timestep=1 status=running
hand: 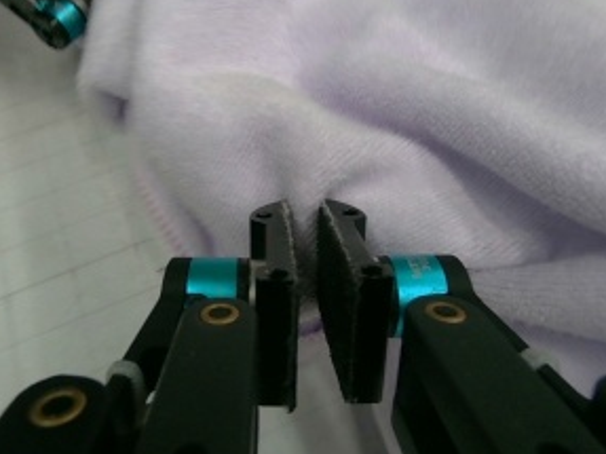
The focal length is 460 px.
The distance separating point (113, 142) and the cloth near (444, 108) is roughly 13.7 cm.
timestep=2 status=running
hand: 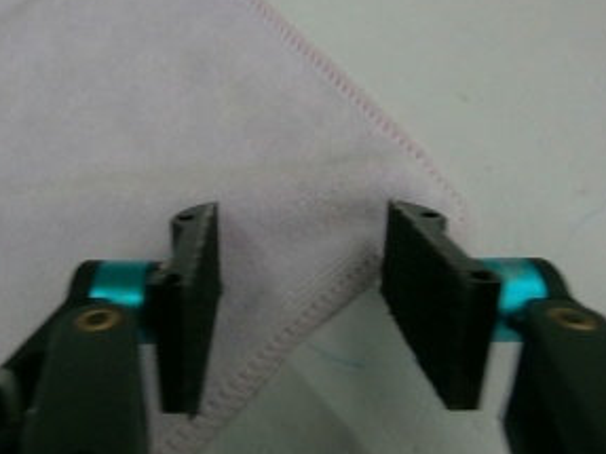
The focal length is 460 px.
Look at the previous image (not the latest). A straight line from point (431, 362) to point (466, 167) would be 7.4 cm long.
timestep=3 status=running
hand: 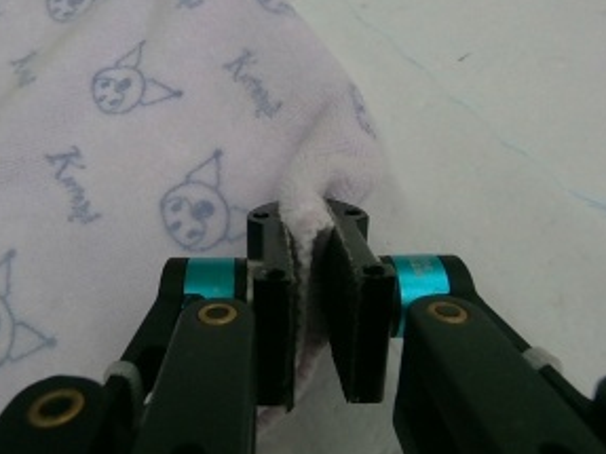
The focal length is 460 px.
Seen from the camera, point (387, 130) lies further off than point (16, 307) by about 3.0 cm.
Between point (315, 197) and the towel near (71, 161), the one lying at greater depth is the towel near (71, 161).
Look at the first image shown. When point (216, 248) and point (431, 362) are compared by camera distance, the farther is point (216, 248).
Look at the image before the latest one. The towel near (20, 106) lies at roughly 12.5 cm from the camera.
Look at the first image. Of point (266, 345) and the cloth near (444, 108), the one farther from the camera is the cloth near (444, 108).
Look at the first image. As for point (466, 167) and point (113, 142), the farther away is point (113, 142).
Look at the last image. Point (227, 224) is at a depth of 11.0 cm.
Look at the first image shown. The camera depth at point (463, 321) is 7.1 cm.
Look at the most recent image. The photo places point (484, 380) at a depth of 5.9 cm.
